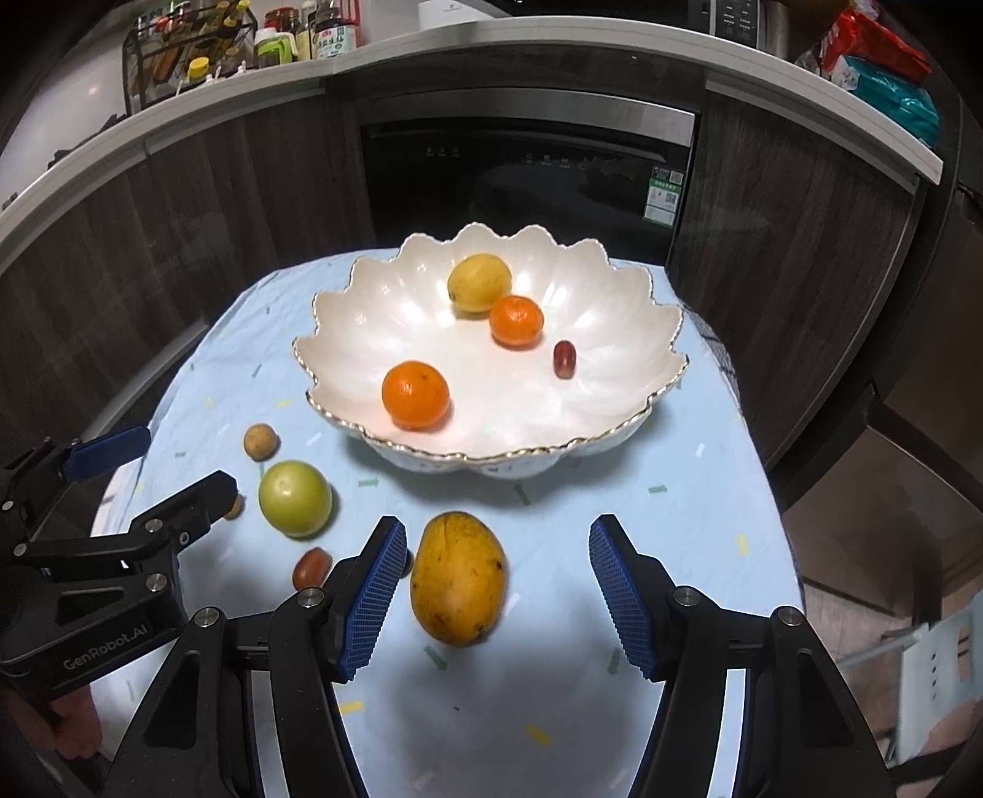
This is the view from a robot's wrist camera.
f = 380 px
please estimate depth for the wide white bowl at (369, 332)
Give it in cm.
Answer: 30.5cm
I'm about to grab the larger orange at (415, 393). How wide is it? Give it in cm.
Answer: 4.5cm
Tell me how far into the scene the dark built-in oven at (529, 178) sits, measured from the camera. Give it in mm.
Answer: 478mm
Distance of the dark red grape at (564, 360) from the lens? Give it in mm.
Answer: 283mm
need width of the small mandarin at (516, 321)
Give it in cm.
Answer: 4.5cm
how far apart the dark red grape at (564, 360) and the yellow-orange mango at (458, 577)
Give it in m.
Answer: 0.181m
